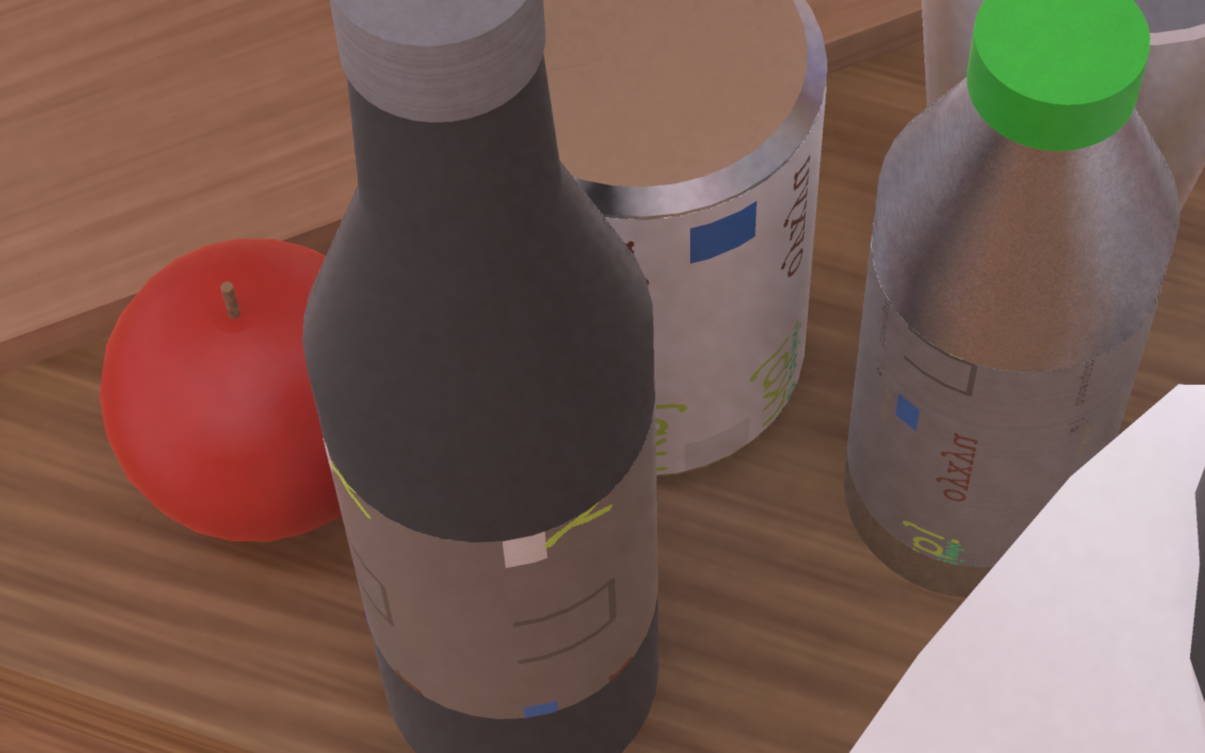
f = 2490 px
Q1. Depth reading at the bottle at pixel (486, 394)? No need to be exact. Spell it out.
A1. forty centimetres

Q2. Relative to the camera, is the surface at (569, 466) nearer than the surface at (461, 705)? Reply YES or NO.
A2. YES

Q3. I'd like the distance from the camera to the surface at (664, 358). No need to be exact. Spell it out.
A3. fifty-two centimetres

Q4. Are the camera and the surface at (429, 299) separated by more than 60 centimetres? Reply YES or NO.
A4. NO

